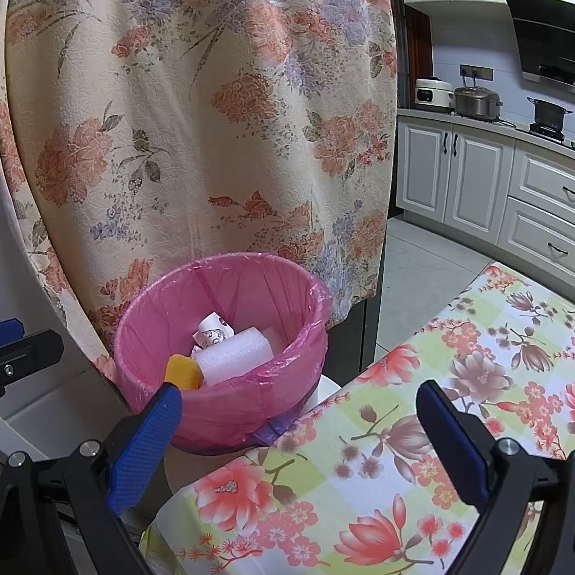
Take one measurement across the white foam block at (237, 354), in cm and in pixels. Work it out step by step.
Physical size: about 8.2 cm
Edge pixels: (202, 371), (268, 341)
Size in the image = sqrt((268 - 202)^2 + (371 - 341)^2) = 72 px
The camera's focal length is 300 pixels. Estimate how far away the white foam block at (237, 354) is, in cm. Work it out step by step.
Distance = focal length * physical size / size in the image = 300 * 8.2 / 72 = 34.2 cm
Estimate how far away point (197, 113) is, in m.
0.316
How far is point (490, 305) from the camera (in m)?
0.382
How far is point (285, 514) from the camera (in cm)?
21.1
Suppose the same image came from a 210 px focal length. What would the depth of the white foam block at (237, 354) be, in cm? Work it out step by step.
Distance = focal length * physical size / size in the image = 210 * 8.2 / 72 = 23.9 cm
